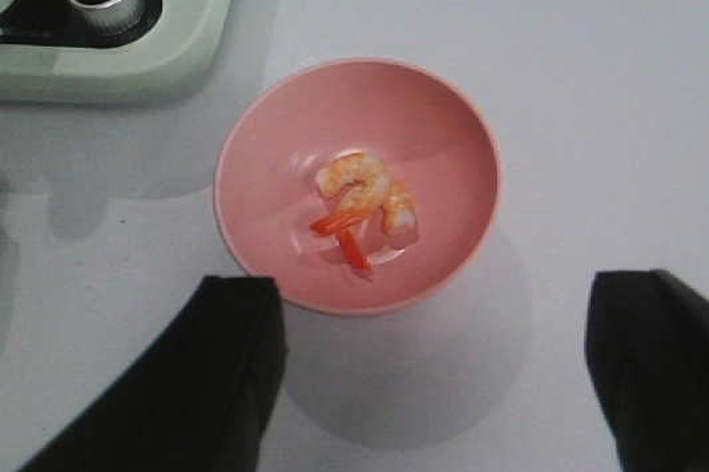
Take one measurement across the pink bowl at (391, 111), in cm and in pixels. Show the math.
Real size ≈ 13.2 cm
Edge pixels: (214, 186), (499, 186)
Size in the image = 499 − 214 = 285 px
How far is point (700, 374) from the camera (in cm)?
8.8
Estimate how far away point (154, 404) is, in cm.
8.1
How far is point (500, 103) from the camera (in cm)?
40.1
